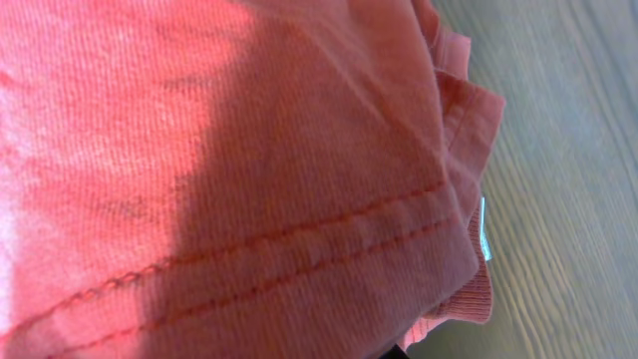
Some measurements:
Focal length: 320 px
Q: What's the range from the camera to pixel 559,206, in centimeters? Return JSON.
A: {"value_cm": 31.9}
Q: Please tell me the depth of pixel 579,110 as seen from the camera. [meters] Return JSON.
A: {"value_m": 0.316}
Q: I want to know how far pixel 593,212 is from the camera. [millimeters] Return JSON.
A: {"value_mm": 332}
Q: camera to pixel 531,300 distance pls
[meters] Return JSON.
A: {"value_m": 0.319}
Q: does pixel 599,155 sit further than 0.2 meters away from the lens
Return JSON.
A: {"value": true}
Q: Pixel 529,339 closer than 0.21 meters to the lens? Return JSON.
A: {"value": false}
